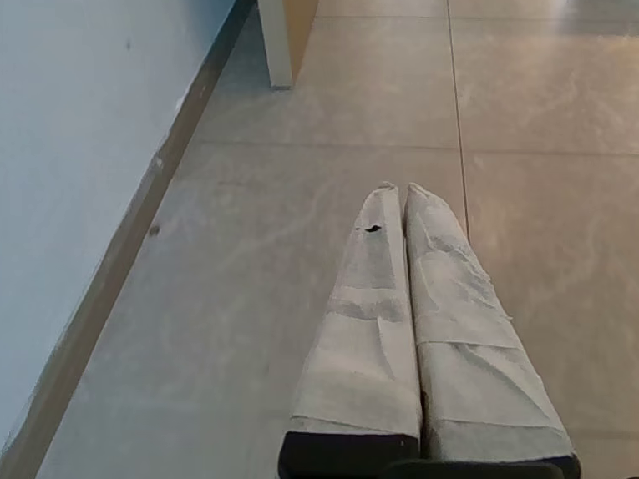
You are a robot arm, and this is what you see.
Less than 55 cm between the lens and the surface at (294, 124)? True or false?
false
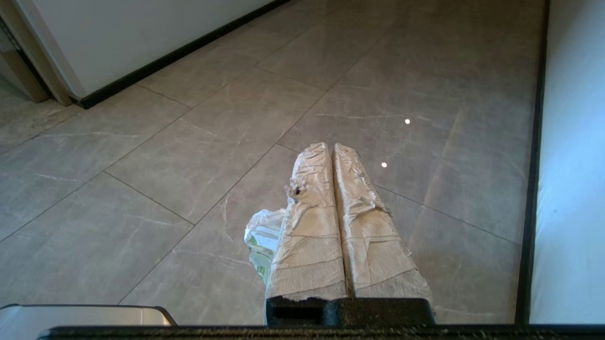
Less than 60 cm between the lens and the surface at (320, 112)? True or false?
false
